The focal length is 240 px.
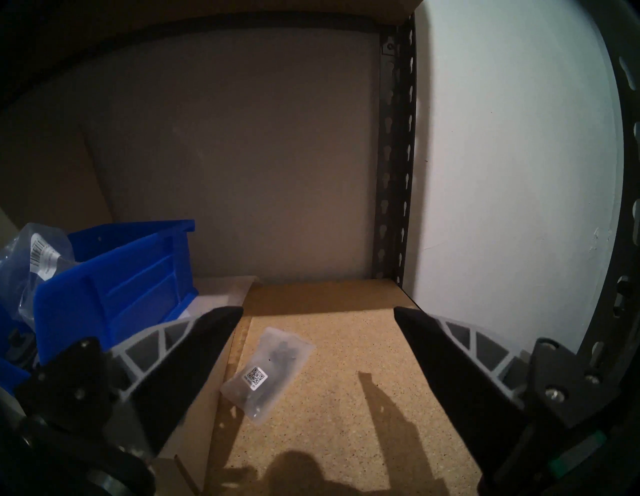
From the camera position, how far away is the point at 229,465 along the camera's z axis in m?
0.12

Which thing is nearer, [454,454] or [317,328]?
[454,454]

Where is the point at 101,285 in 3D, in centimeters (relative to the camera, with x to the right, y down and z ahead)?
(-11.4, 2.0, 11.1)

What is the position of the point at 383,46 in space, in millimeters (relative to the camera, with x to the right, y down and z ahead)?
(88, -270, 290)

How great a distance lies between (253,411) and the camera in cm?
16.0

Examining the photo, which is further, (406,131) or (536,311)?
(536,311)

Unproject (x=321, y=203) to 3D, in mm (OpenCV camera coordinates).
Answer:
(5, -64, 357)

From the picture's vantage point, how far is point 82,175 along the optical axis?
252 millimetres

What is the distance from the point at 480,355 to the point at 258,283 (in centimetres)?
33.9

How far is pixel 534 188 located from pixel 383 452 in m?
0.50

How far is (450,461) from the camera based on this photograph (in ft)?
0.39

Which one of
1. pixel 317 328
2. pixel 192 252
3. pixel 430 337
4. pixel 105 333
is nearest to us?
pixel 430 337

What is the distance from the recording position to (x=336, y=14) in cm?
25.8

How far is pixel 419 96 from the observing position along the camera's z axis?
1.082 feet

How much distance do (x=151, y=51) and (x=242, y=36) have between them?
0.424 feet

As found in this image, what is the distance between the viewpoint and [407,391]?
180 mm

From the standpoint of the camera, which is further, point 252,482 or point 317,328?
point 317,328

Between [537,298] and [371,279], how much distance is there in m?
0.41

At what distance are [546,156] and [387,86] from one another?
337mm

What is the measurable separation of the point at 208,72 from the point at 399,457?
1.437ft

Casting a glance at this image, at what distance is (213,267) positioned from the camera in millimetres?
367

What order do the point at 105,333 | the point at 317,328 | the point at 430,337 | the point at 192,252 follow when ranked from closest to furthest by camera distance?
1. the point at 430,337
2. the point at 105,333
3. the point at 317,328
4. the point at 192,252

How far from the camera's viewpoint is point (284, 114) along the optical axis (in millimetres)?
315
